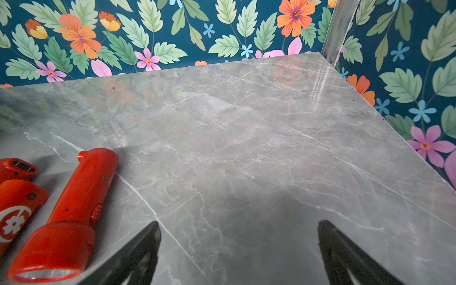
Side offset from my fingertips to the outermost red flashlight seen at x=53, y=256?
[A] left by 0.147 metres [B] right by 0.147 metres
[A] left by 0.147 metres

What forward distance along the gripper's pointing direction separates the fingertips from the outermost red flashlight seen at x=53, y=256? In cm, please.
1.1 centimetres

